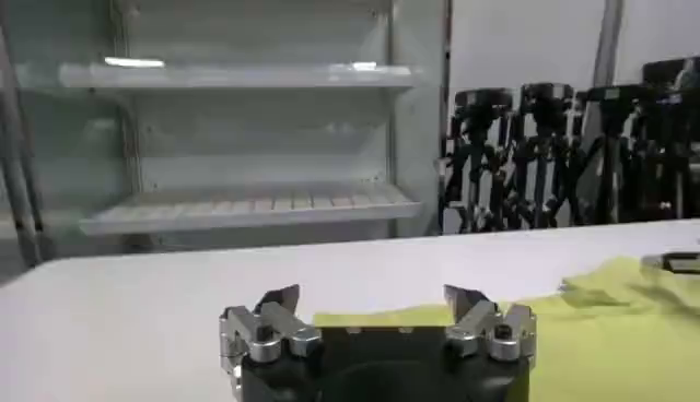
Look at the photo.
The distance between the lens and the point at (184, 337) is thirty-two centimetres.
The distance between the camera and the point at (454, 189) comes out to one hundred twenty-nine centimetres.
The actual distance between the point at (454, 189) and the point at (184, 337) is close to one hundred eleven centimetres.
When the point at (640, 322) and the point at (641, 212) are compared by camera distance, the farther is the point at (641, 212).
